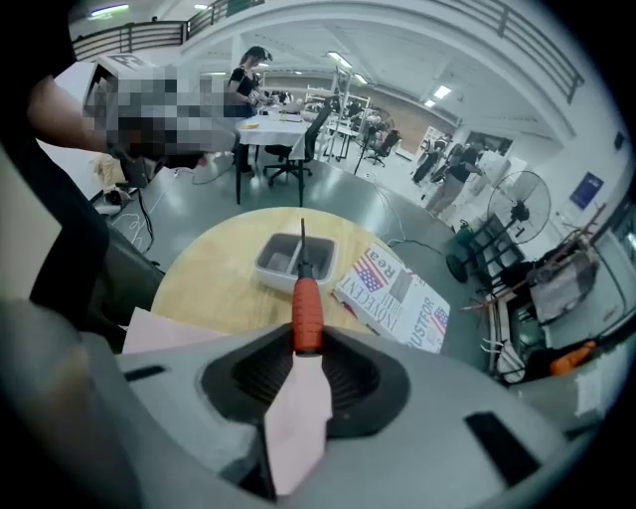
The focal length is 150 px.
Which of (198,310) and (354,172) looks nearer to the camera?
(198,310)

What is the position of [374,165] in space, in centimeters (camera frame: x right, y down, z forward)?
(181.3, -246.9, 364.4)

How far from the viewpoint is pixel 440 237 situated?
182.6 cm

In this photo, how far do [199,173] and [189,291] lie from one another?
2.491m

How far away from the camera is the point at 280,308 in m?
0.257

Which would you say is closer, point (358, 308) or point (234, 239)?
point (358, 308)

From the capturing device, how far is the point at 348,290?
25.8 centimetres

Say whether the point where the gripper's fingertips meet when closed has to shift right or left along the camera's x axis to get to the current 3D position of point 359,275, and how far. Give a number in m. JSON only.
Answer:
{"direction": "right", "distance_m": 0.104}

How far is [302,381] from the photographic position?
0.184 meters

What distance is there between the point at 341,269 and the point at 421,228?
7.204ft

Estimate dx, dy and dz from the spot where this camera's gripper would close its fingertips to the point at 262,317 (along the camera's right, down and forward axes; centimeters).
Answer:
(-7.4, 5.8, 13.5)

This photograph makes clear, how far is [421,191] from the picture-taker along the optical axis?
3.160 m

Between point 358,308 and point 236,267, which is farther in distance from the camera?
point 236,267

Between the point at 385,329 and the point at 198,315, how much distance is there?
32.7 centimetres

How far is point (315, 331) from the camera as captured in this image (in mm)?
97

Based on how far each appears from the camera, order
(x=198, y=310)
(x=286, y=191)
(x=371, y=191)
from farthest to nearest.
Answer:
(x=371, y=191), (x=286, y=191), (x=198, y=310)

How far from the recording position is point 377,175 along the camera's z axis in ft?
10.356

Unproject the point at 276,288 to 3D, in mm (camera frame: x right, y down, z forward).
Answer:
(-60, 65, 269)

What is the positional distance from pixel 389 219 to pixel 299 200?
1166 mm

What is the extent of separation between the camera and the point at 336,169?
95.01 inches

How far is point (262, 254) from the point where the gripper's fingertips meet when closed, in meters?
0.173

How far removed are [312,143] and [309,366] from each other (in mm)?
1938

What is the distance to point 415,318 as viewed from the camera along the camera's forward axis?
243 millimetres

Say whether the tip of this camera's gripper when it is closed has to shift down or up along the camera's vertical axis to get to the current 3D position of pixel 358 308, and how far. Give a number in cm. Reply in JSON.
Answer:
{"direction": "down", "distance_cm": 4.5}

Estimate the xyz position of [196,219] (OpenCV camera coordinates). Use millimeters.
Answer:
(-1166, -355, 1310)

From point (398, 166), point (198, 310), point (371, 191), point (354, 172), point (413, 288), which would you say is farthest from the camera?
point (398, 166)

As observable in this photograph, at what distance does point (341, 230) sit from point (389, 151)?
460.2 centimetres
